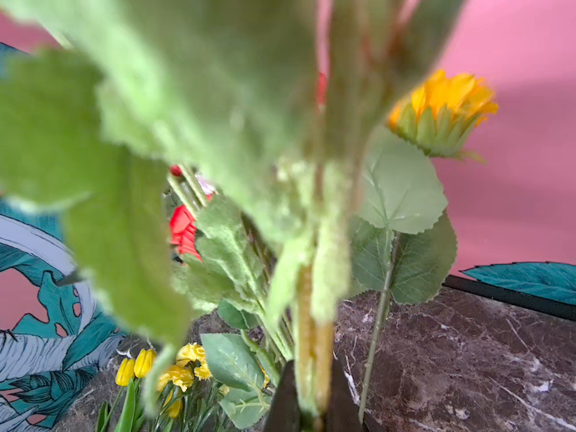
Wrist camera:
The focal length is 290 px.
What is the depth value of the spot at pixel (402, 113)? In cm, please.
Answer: 15.3 centimetres
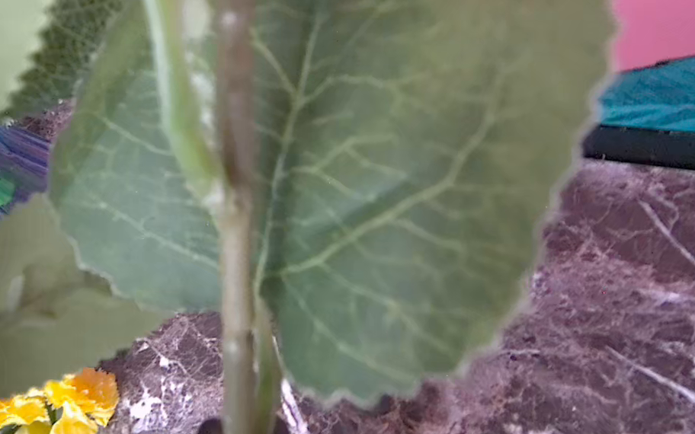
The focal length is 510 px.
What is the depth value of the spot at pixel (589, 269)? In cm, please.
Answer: 36.3 centimetres
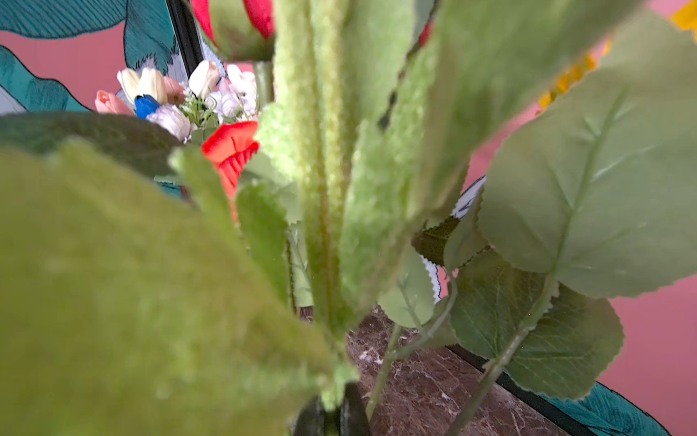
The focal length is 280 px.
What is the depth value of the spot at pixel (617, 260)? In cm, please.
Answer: 11.2 centimetres
